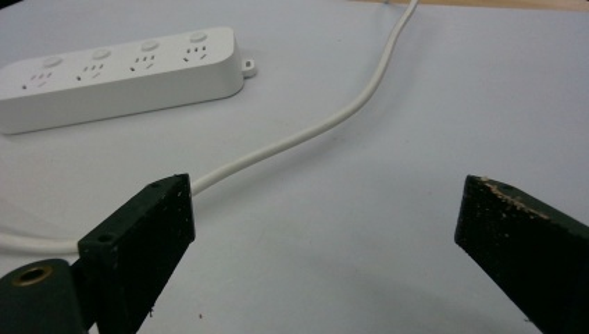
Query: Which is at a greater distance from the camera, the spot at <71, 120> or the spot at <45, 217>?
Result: the spot at <71, 120>
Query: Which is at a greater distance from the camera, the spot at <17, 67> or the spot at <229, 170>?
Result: the spot at <17, 67>
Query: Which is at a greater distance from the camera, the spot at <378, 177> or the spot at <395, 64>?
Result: the spot at <395, 64>
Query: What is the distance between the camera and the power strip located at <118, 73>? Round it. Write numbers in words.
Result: twenty-three centimetres
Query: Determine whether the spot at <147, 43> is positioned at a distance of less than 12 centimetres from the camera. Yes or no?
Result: no
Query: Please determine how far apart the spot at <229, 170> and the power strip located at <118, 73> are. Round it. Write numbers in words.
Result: thirteen centimetres
